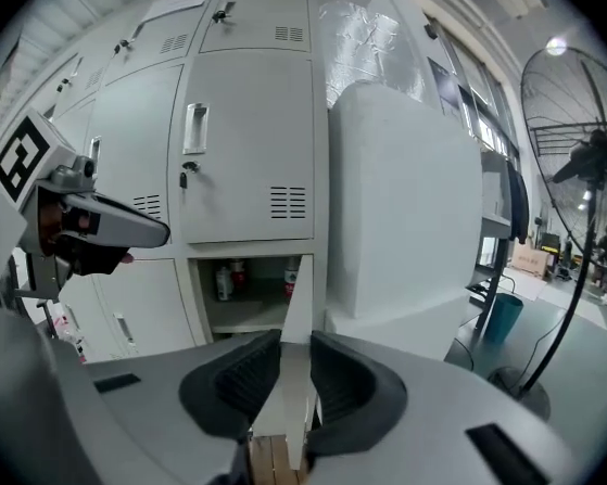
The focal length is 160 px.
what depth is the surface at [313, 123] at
It's 307 mm away.
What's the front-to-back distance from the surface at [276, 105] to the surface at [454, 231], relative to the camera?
93 mm.
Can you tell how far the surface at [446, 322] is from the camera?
409 mm or so.
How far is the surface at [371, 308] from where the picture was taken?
Its depth is about 344 mm.
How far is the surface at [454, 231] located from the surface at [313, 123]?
Close to 462 mm.
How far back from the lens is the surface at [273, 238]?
I'd say 322 mm.
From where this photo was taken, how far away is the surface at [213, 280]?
The surface at [213, 280] sits about 522 mm away.
